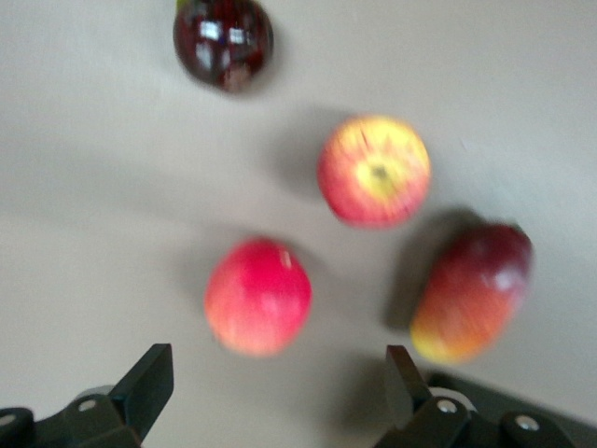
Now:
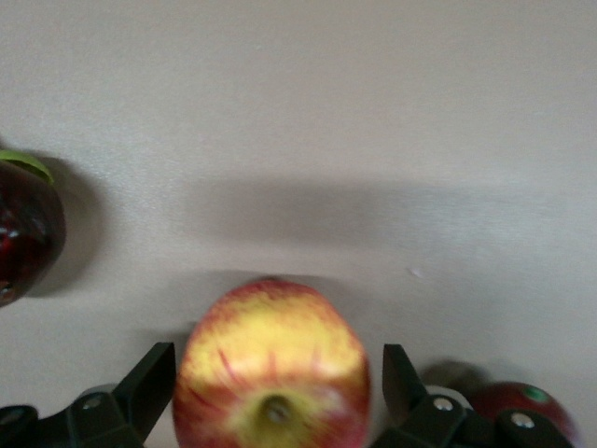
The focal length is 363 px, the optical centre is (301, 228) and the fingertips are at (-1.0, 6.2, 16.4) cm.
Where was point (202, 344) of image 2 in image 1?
[352, 128]
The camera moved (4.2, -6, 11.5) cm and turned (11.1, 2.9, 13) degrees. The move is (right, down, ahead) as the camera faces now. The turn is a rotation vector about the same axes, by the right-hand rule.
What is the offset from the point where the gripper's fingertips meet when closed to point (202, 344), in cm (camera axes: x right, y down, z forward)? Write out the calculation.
In image 1: (352, 128)
Lens distortion: small
Corrected for the turn = (352, 128) rotated by (-11.1, -2.9, -13) degrees = (317, 194)
Disparity in y = 194 − 344 = -150 px
Pixels from centre = 194 − 228 = -34 px
Depth = (focal length × move down − pixels from centre × move ahead) / disparity = (363 × (-6) − (-34) × 11.5) / (-150) = (-2178 − (-391)) / (-150) = -1787 / (-150) = 11.9 cm
Right of the camera = (x − centre x) × depth / focal length = (202 − 301) × 11.9 / 363 = -3.2 cm
Down from the camera = (y − centre y) × depth / focal length = (344 − 228) × 11.9 / 363 = 3.8 cm
Offset = (right, down, depth) − fingertips = (-3.2, 3.8, 11.9) − (-1.0, 6.2, 16.4) = (-2.2, -2.4, -4.5) cm
Would closing now pinch that exact spot? no
